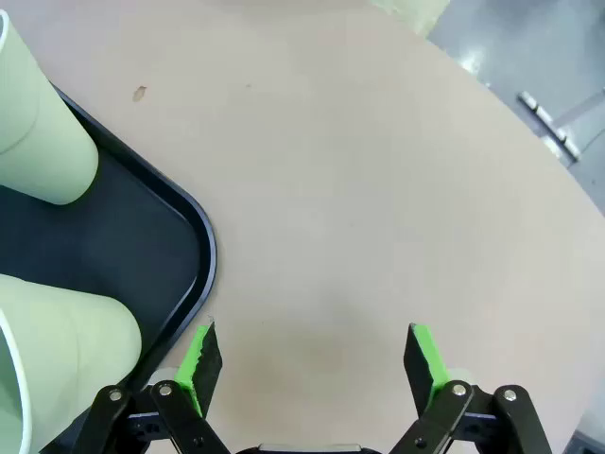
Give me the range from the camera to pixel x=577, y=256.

around 11.5 in

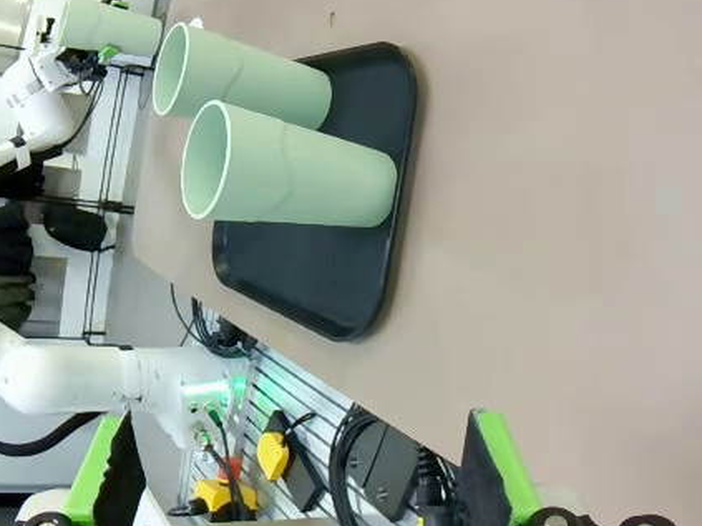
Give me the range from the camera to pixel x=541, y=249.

around 14.8 in

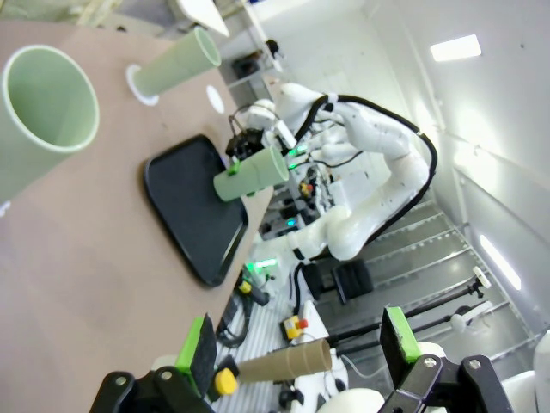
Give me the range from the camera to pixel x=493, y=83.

around 74.2 in

